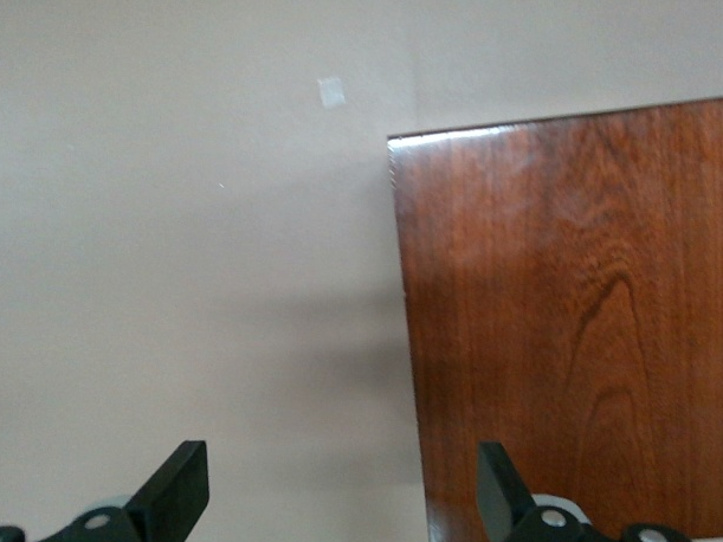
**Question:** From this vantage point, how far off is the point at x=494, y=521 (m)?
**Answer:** 0.12 m

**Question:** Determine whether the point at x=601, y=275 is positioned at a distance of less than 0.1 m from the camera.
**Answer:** No

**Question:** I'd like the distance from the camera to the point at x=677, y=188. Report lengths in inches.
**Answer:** 12 in

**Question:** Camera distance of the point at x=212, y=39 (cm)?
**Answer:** 51 cm

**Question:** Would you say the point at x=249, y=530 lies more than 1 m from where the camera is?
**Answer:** No

